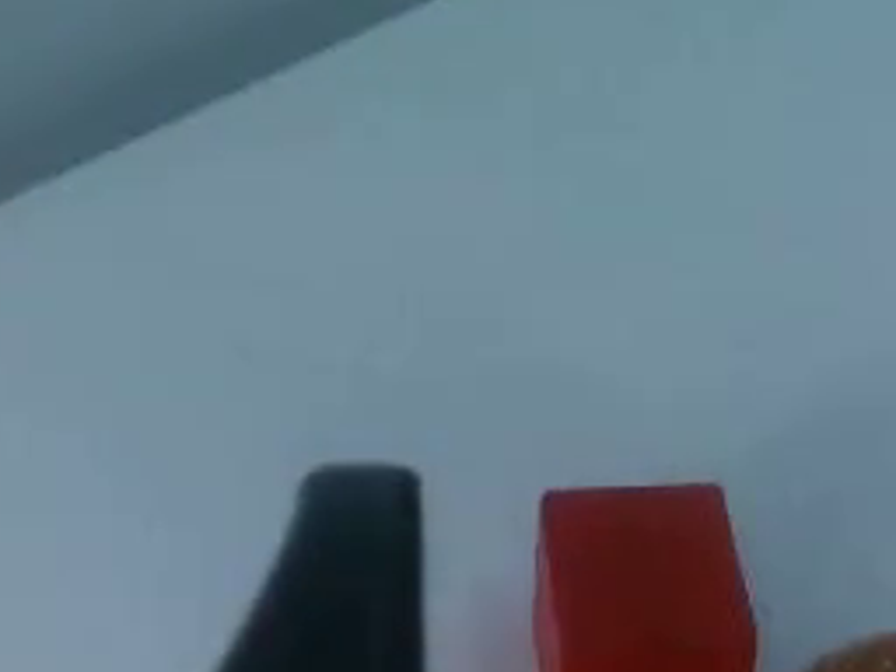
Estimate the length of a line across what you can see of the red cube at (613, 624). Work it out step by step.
True size ≈ 5.3 cm
Edges: (537, 624), (754, 624)
Size in pixels = 754 − 537 = 217 px
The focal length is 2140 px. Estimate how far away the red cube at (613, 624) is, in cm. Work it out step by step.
Depth = focal length × true size / size in pixels = 2140 × 5.3 / 217 = 52.3 cm
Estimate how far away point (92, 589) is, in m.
0.60
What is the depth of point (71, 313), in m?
0.69
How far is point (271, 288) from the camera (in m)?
0.70
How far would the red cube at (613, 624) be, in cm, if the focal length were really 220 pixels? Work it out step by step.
Depth = focal length × true size / size in pixels = 220 × 5.3 / 217 = 5.4 cm
